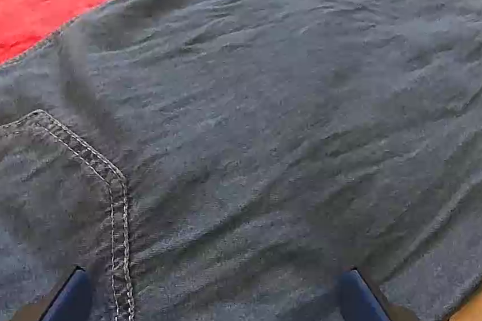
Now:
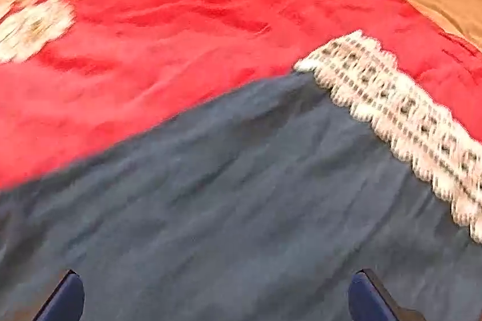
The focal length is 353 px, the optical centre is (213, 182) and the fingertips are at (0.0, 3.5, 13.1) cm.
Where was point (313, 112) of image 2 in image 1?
out of view
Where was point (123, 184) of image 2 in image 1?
out of view
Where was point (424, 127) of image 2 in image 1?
out of view
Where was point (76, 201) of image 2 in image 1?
out of view
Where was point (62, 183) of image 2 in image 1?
out of view
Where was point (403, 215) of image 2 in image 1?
out of view
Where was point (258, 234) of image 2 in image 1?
[413, 7]
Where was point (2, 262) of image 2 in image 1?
out of view
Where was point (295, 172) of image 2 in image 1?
out of view
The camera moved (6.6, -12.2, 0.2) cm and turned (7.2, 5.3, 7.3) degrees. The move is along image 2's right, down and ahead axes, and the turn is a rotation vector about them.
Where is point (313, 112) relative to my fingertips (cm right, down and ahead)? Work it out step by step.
Same point in image 1: out of view, so can't triangulate
Estimated depth ≈ 22.6 cm
Right of the camera ≈ 6.7 cm
Down from the camera ≈ -4.7 cm
Offset = (right, down, depth) − fingertips = (6.7, -4.7, 22.6) − (0.0, 3.5, 13.1) = (6.7, -8.2, 9.5) cm
Between the fingers? no
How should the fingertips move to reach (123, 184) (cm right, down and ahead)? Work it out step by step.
Same point in image 1: out of view, so can't triangulate
Estimated depth ≈ 20.4 cm
Right of the camera = (x − centre x) × depth / focal length = (123 − 213) × 20.4 / 353 = -5.2 cm
Down from the camera = (y − centre y) × depth / focal length = (184 − 182) × 20.4 / 353 = 0.1 cm
Offset = (right, down, depth) − fingertips = (-5.2, 0.1, 20.4) − (0.0, 3.5, 13.1) = (-5.2, -3.4, 7.3) cm
Between the fingers? no
